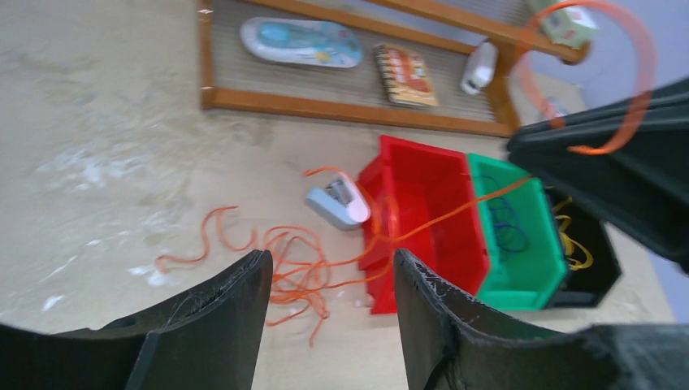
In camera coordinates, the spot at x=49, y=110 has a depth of 31.8cm.
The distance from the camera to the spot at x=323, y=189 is 41.0cm.
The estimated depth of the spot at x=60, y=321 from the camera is 26.5cm.
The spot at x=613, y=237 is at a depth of 63.2cm.
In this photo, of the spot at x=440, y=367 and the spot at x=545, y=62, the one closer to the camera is the spot at x=440, y=367.
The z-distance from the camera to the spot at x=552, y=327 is 48.1cm.
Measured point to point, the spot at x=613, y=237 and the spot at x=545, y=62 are 38.2cm apart.
